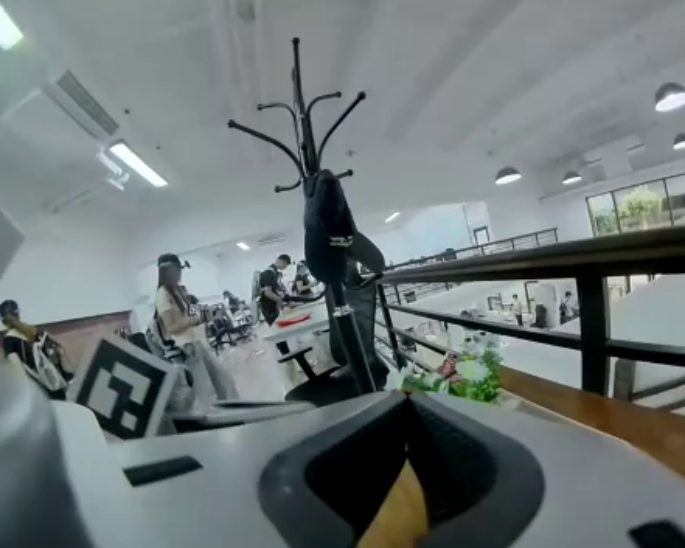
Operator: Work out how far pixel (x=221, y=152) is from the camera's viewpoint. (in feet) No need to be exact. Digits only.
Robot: 11
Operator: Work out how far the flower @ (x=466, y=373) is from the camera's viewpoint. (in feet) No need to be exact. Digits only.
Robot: 1
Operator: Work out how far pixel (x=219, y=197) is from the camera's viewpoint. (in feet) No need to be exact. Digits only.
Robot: 13
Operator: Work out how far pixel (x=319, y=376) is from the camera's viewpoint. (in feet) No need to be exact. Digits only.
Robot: 5
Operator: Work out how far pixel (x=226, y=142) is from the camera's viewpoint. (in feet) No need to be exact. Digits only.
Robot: 11
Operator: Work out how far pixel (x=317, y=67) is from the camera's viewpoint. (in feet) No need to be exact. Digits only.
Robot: 8
